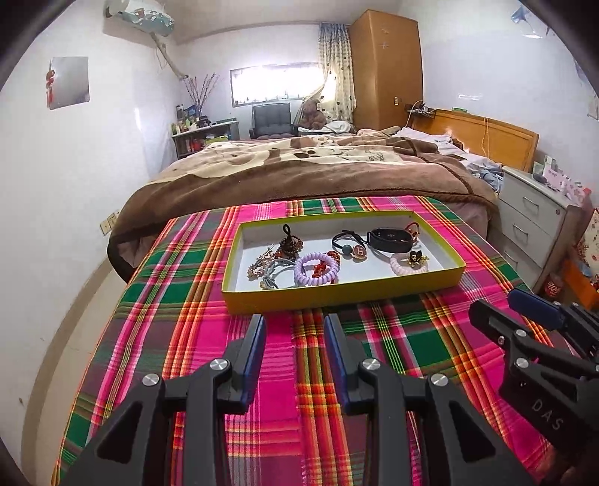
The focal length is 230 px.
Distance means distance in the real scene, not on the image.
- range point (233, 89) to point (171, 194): 2486 millimetres
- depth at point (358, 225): 346 millimetres
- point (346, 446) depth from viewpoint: 122 millimetres
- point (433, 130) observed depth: 1574 millimetres
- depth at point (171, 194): 717 millimetres
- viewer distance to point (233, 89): 2227 millimetres
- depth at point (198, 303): 247 millimetres
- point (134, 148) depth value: 1437 millimetres
